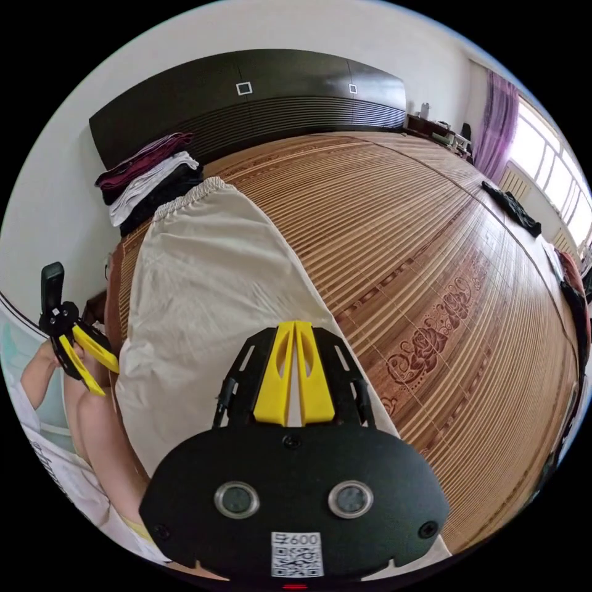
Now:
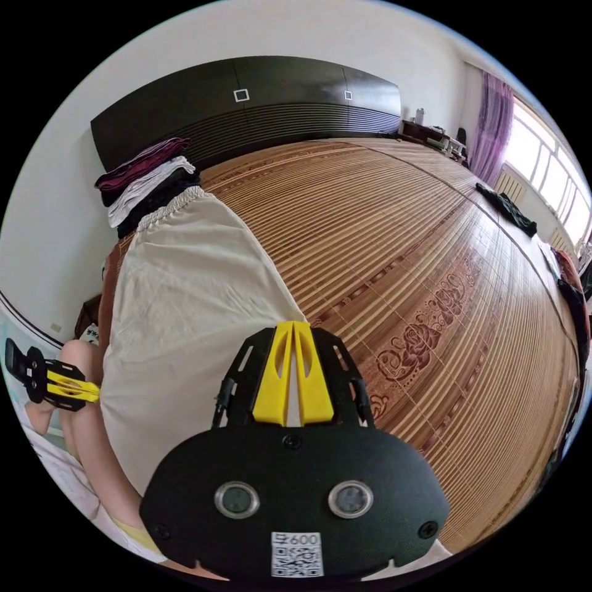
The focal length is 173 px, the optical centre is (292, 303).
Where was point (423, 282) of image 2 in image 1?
[432, 286]
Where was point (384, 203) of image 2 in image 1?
[393, 202]
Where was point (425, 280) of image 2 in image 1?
[434, 284]
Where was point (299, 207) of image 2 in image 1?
[308, 205]
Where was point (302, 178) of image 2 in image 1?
[309, 174]
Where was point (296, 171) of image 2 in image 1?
[303, 167]
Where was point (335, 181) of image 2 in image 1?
[343, 178]
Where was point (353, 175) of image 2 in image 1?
[361, 172]
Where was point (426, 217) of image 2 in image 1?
[434, 217]
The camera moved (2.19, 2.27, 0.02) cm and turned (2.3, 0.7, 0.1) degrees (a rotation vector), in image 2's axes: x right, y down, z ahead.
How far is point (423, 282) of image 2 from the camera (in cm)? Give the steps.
In image 1: (432, 286)
Lens distortion: too large to triangulate
Depth by eye ~ 37.3 cm
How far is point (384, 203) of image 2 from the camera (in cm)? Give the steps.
In image 1: (393, 202)
Lens distortion: too large to triangulate
Depth by eye ~ 54.8 cm
